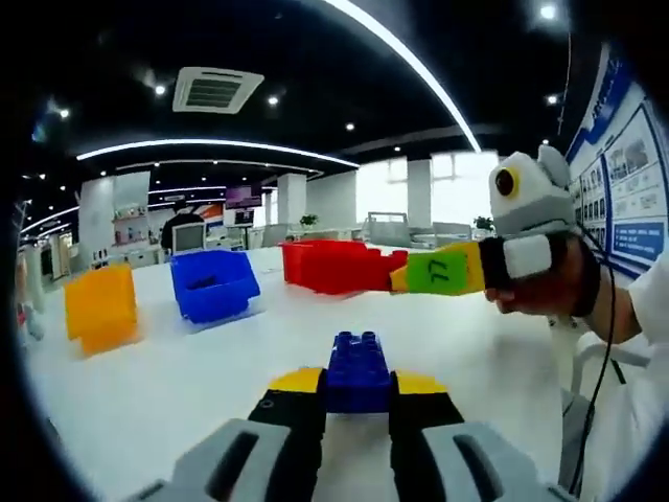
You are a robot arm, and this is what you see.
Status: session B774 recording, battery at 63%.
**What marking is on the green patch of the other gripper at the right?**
It has dark handwritten-looking marks that resemble the number 77.

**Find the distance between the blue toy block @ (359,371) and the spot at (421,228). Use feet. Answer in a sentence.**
I'd say 16.1 feet.

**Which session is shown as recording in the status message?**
Session B774

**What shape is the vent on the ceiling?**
Roughly square

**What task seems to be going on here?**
Toy blocks seem to be being picked up and sorted into coloured bins.

